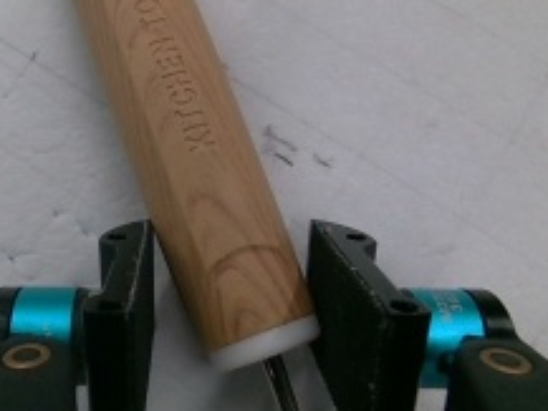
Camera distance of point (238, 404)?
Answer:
approx. 4.1 inches
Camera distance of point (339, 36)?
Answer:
approx. 4.9 inches
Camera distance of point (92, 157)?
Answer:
approx. 4.4 inches
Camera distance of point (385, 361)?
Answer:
approx. 2.8 inches
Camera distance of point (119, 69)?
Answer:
approx. 4.1 inches
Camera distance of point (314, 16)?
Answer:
approx. 4.9 inches
